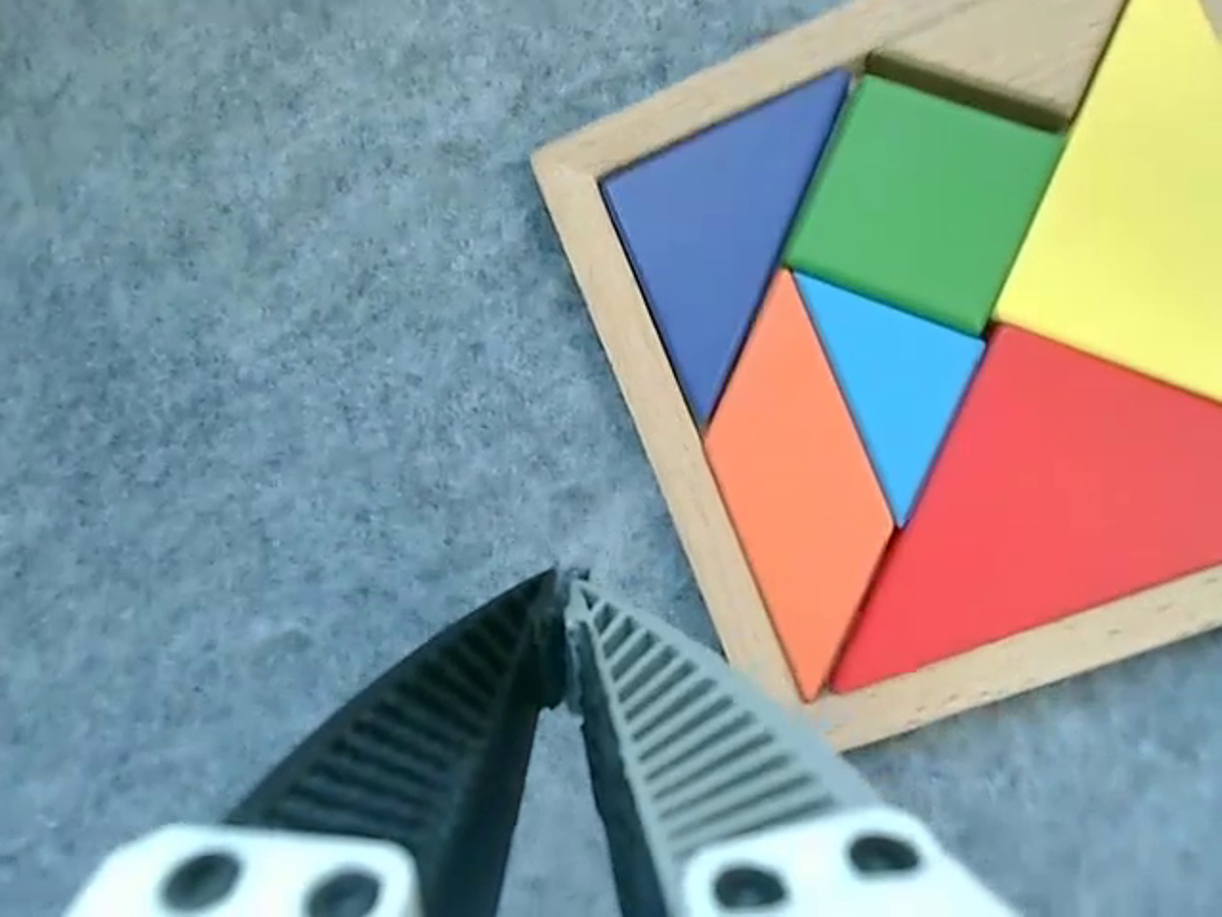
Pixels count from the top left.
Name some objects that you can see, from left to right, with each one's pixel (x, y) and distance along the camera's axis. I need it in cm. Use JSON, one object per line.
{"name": "dark blue triangle block", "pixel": [703, 220], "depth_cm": 15.4}
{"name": "orange parallelogram block", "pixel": [806, 505], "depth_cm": 14.7}
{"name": "dark blue triangle block", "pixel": [904, 379], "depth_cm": 14.4}
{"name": "wooden puzzle tray", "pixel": [907, 318], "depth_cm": 14.4}
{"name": "green square block", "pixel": [921, 203], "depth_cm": 14.3}
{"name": "red triangle block", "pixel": [1064, 482], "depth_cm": 13.9}
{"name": "yellow block", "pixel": [1119, 260], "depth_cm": 13.8}

